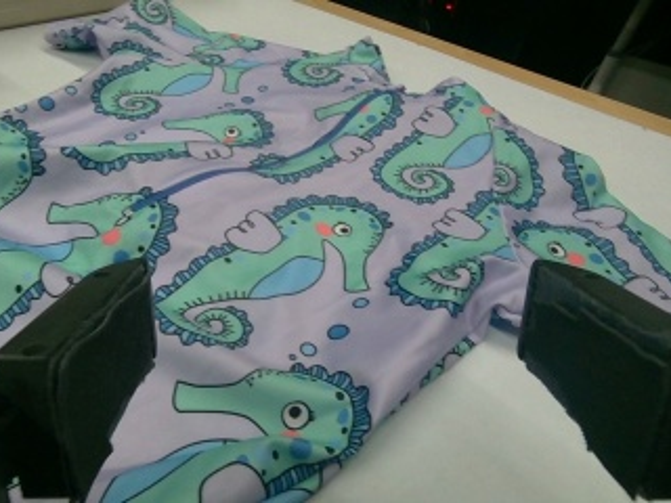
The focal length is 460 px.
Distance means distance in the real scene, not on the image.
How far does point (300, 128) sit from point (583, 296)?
0.728 feet

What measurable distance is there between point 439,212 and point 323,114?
0.347 feet

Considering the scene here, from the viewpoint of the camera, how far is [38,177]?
0.194m

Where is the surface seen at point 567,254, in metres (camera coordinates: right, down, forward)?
(0.111, 0.002, 0.229)

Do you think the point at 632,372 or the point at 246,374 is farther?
the point at 246,374

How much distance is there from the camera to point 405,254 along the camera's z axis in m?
0.203

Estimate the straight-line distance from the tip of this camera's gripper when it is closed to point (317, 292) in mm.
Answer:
76

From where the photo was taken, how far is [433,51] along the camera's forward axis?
428 millimetres

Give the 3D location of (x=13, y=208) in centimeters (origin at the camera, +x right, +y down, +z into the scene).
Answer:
(-14.4, -1.9, 19.1)

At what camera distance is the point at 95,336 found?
6.8 centimetres

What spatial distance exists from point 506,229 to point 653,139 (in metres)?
0.204

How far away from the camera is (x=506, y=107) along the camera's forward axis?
14.00 inches

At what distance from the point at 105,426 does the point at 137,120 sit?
9.28 inches

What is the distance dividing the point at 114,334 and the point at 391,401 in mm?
96

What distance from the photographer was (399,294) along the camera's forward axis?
18.1 cm

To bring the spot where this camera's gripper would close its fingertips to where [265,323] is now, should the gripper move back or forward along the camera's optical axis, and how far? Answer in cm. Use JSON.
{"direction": "forward", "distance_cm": 5.9}

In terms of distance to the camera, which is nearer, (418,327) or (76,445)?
(76,445)

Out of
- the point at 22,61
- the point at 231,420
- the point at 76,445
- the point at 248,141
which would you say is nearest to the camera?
the point at 76,445

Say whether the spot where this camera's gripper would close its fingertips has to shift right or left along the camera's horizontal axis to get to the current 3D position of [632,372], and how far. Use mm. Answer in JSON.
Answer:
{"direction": "right", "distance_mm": 46}

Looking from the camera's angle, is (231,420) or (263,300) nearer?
(231,420)

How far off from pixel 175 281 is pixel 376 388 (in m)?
0.090

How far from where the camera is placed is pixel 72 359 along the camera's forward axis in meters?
0.062

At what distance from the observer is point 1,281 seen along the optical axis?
15.9cm

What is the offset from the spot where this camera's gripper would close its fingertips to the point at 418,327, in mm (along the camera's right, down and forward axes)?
(30, 21, 51)

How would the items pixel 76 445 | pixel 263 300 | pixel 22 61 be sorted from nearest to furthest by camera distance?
1. pixel 76 445
2. pixel 263 300
3. pixel 22 61

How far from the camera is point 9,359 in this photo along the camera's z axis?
0.058m

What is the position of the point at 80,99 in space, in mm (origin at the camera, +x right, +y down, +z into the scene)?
(-154, -92, 262)
